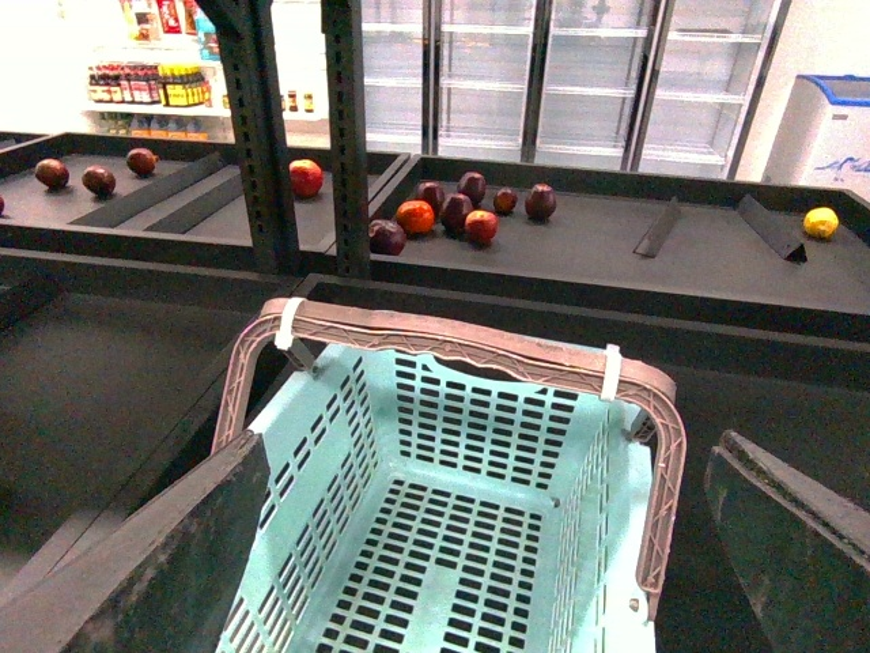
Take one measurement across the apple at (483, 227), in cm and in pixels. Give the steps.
Real size ~ 7.3 cm
Endpoints: (465, 223), (496, 231)
Size in pixels = sqrt((496 - 465)**2 + (231 - 223)**2) = 32 px
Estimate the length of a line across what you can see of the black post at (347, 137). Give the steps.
Real size ~ 5.0 cm
Endpoints: (330, 139), (364, 137)
Size in pixels = sqrt((364 - 330)**2 + (139 - 137)**2) = 34 px
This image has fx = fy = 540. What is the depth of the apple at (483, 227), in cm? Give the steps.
Depth = focal length * real size / size in pixels = 540 * 7.3 / 32 = 123.2 cm
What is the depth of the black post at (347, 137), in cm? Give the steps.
Depth = focal length * real size / size in pixels = 540 * 5.0 / 34 = 79.4 cm
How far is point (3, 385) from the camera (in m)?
0.768
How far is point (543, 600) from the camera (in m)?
0.495
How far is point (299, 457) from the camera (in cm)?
44.6
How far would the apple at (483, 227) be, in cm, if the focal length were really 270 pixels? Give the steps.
Depth = focal length * real size / size in pixels = 270 * 7.3 / 32 = 61.6 cm
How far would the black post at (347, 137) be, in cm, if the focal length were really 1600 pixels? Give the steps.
Depth = focal length * real size / size in pixels = 1600 * 5.0 / 34 = 235.3 cm
